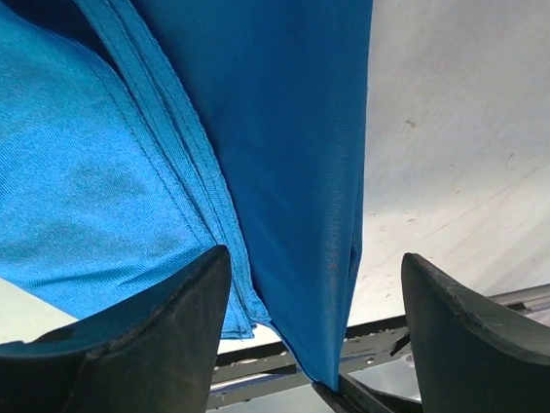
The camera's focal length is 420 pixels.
depth check: the spot at (x=432, y=52) vs the spot at (x=105, y=326), which is farther
the spot at (x=432, y=52)
how far apart the spot at (x=147, y=409) and the spot at (x=540, y=37)
approx. 19.1 cm
How much distance lies between the spot at (x=139, y=123) and the spot at (x=362, y=5), point to point?
approx. 7.4 cm
For this image, determine the depth of the spot at (x=540, y=37).
approx. 16.2 cm
